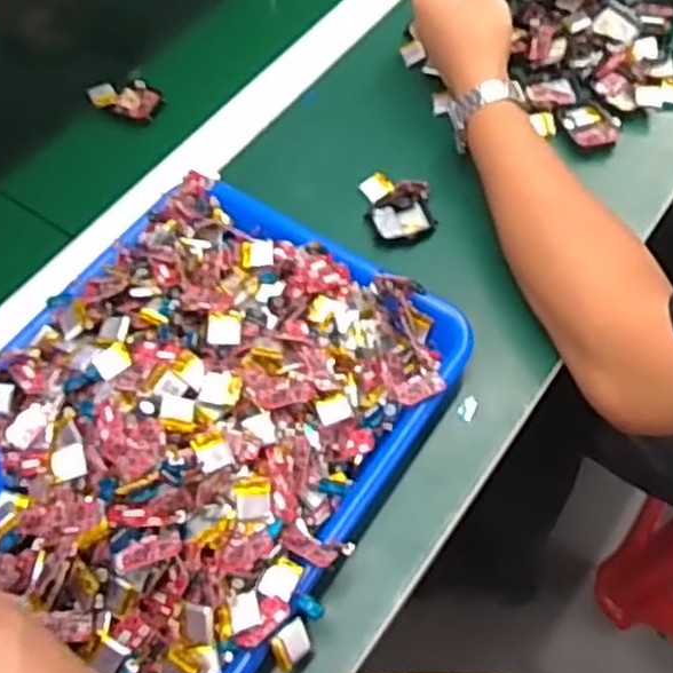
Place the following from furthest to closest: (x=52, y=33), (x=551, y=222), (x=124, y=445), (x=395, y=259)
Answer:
(x=52, y=33), (x=395, y=259), (x=551, y=222), (x=124, y=445)

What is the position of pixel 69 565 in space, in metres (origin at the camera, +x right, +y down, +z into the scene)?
(-0.136, 0.117, 0.413)

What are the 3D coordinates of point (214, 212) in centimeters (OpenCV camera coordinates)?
(-8.6, -8.8, 56.2)

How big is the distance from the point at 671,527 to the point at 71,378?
0.734 m

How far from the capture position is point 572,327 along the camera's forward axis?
0.484 meters

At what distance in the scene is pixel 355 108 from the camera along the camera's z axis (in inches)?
25.45

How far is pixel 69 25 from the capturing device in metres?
1.256

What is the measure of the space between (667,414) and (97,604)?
32.9 cm

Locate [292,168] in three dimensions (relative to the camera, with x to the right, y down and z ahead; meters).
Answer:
(-0.034, -0.130, 0.616)

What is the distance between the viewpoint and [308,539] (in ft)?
1.425

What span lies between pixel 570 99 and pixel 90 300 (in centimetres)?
39.4

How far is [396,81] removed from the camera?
65.2 cm

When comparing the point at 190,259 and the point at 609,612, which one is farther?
the point at 609,612

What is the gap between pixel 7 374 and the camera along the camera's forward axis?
49.1cm

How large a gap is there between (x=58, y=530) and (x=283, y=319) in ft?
0.608

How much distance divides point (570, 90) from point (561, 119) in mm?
33

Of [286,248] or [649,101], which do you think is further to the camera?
[649,101]

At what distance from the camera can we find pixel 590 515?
1.130 metres

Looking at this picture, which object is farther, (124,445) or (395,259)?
(395,259)

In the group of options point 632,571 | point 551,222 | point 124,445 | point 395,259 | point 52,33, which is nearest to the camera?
point 124,445

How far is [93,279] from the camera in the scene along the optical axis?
0.531m

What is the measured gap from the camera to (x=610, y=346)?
0.463 metres

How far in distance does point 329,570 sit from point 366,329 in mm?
155
